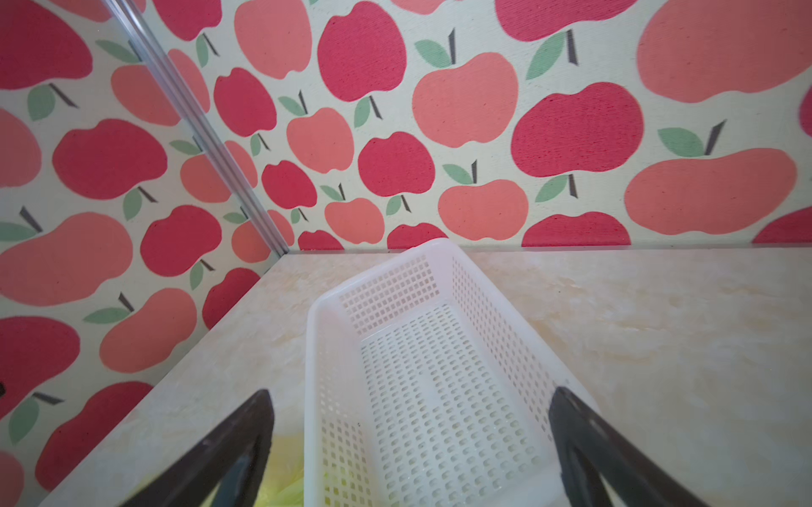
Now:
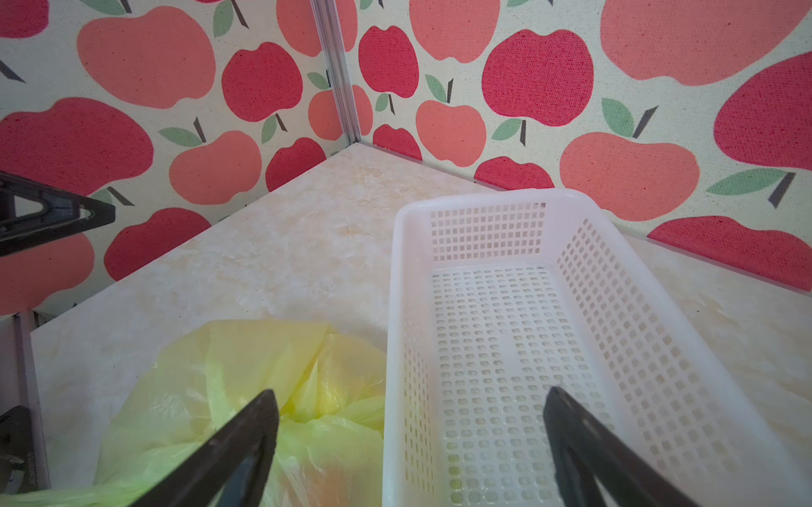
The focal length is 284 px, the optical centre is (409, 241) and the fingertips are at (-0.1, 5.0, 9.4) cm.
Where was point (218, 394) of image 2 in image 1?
out of view
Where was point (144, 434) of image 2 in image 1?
out of view
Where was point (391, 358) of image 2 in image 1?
[308, 439]
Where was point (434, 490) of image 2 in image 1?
out of view
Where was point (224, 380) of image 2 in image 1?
out of view
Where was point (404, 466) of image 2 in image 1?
out of view
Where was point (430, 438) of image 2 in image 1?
[369, 495]
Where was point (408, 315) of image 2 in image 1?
[327, 394]
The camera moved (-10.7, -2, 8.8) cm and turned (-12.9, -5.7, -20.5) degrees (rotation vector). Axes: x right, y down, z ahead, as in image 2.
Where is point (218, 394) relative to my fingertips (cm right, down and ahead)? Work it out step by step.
Same point in image 1: out of view, so can't triangulate
Estimated depth: about 21.2 cm
Right of the camera: about -14.3 cm
Down from the camera: about 10.7 cm
From the fingertips = (right, down, depth) - fingertips = (-14.3, 10.7, 21.2) - (-0.1, 5.0, 9.4) = (-14.2, 5.7, 11.8) cm
Would closing now pinch that exact spot? no
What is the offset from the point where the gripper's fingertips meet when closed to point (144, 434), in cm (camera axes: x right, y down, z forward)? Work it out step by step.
Same point in image 1: out of view, so can't triangulate
Estimated depth: about 19.7 cm
Right of the camera: about -18.4 cm
Down from the camera: about 12.6 cm
From the fingertips = (right, down, depth) - fingertips = (-18.4, 12.6, 19.7) - (-0.1, 5.0, 9.4) = (-18.3, 7.6, 10.3) cm
Would closing now pinch that exact spot? no
